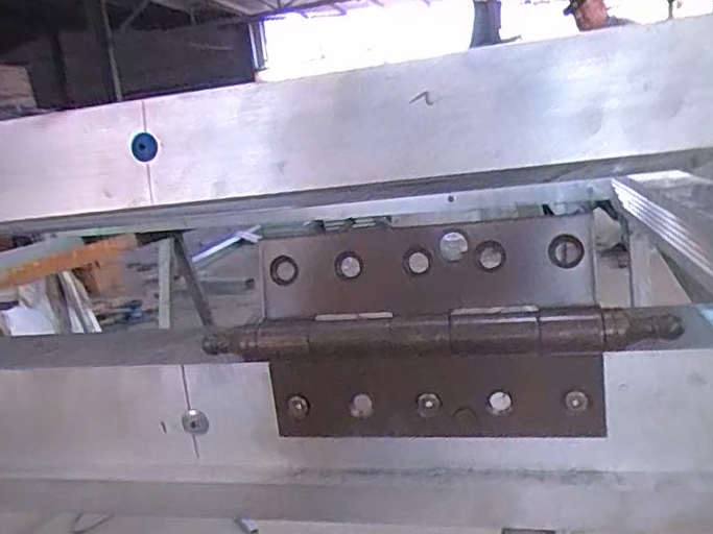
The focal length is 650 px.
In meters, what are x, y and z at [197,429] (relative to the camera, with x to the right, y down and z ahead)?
(-0.080, 0.082, 0.325)

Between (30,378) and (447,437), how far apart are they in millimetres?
221

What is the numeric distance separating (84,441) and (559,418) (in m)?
0.24

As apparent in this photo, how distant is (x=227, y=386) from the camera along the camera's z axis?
316mm

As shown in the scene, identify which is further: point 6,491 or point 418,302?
point 6,491

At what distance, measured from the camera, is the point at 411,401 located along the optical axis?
0.29m

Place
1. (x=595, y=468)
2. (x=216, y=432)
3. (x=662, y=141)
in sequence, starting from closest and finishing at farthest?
(x=662, y=141) < (x=595, y=468) < (x=216, y=432)

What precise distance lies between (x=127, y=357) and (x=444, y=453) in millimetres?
166

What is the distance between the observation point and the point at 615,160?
25.1 cm

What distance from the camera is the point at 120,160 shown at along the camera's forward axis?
309mm

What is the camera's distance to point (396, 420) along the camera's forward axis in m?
0.29

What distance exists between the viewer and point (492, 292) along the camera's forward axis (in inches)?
10.85

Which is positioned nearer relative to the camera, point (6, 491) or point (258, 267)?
point (258, 267)

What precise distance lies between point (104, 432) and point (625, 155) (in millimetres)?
281

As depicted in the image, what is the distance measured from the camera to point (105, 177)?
12.19 inches

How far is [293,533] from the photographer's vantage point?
171.5 centimetres

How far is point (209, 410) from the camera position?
32.3 cm

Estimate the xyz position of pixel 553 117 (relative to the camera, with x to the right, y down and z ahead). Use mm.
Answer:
(78, -59, 255)

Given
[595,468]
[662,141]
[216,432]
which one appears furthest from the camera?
[216,432]

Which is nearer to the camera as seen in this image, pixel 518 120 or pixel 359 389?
pixel 518 120

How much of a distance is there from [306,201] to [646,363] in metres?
0.16

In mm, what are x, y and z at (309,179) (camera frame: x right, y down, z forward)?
(-21, -38, 284)

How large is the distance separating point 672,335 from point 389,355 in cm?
11.5
